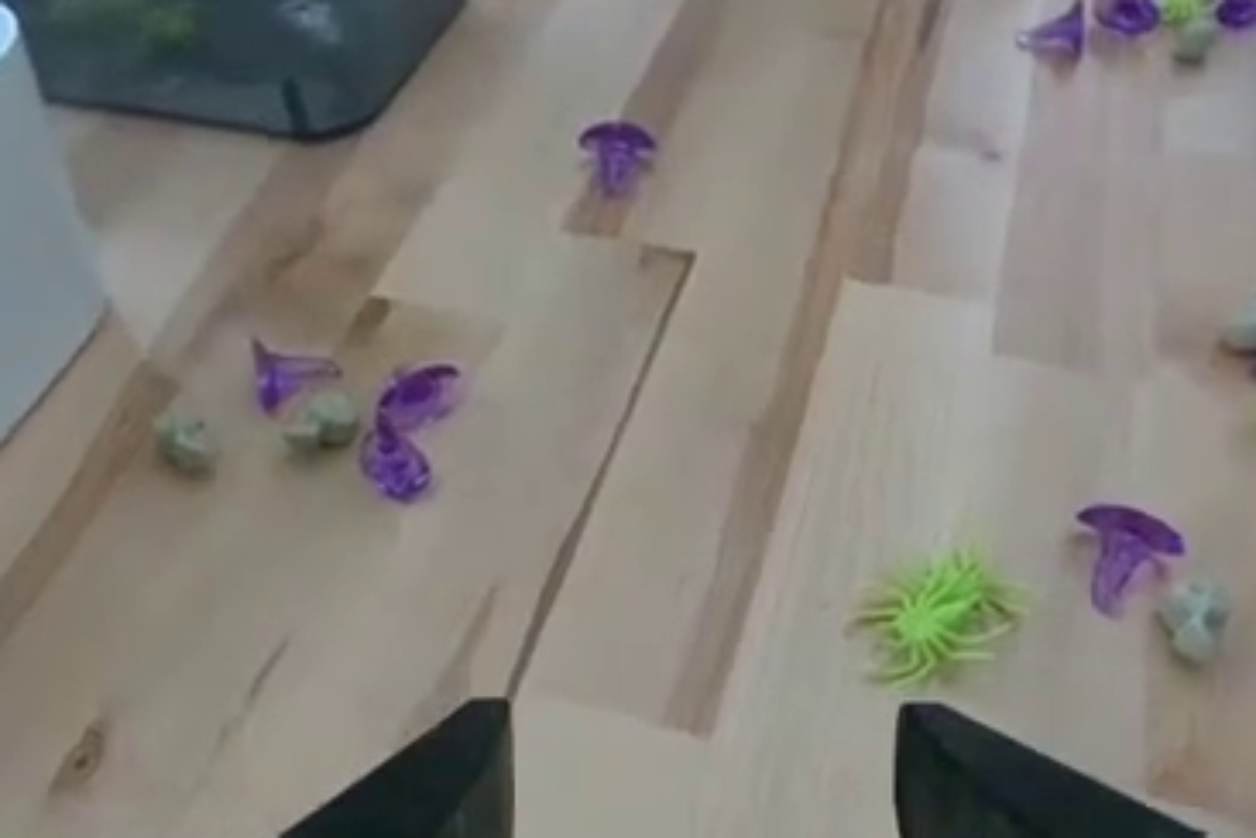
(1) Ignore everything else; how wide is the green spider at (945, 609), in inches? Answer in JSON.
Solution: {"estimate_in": 1.0}
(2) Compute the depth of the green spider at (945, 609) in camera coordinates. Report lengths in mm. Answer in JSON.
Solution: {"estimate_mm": 247}
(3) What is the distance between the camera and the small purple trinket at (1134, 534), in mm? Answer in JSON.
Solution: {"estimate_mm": 261}
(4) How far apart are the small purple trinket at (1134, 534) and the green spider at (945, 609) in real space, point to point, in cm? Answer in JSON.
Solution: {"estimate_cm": 5.3}
